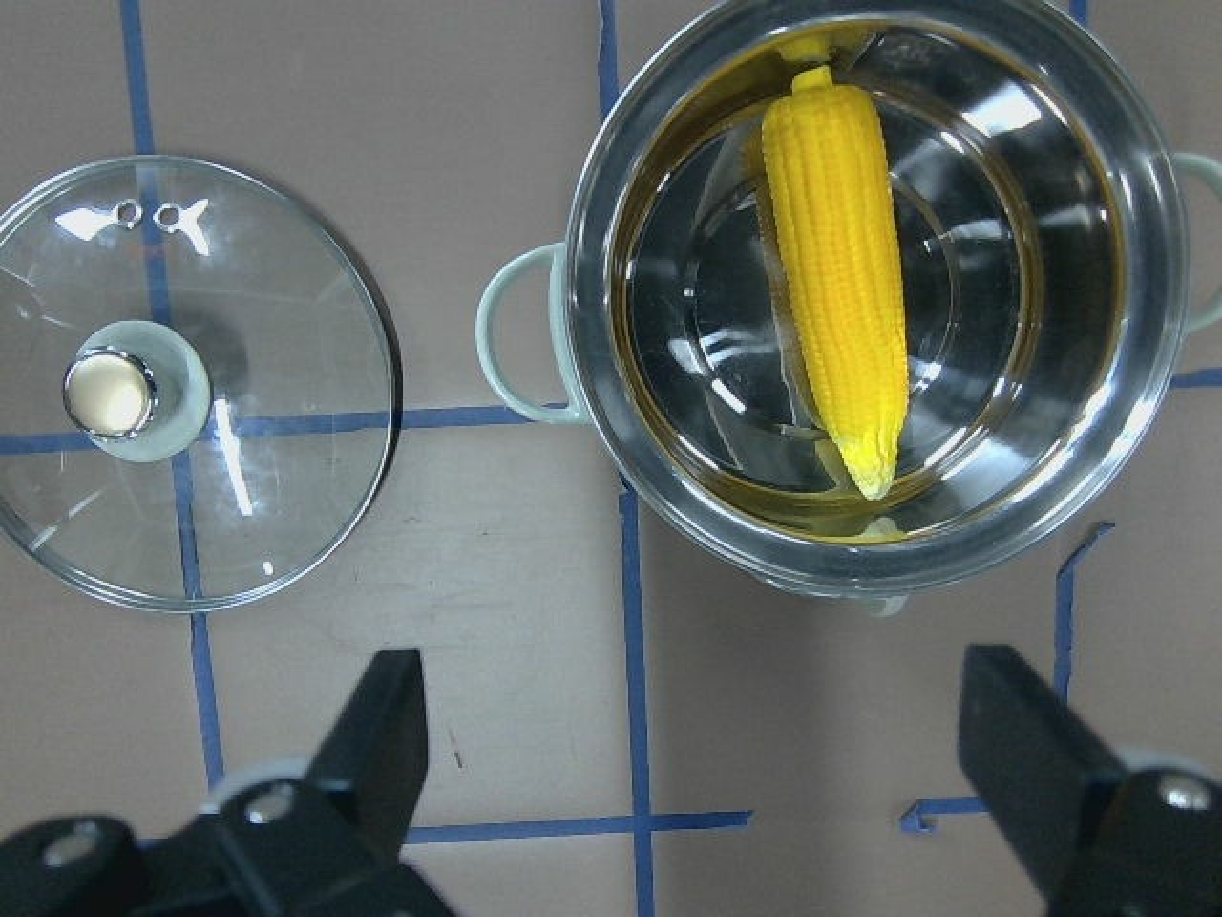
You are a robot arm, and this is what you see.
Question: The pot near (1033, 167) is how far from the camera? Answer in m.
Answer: About 0.374 metres.

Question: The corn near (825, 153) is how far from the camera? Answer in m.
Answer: About 0.369 metres.

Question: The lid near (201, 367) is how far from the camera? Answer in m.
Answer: About 0.438 metres.

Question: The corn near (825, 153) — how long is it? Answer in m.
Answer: Roughly 0.188 metres at its longest.

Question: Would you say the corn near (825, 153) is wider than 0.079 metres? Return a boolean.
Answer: False

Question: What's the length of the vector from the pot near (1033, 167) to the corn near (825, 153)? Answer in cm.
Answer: Straight line: 8.9 centimetres.

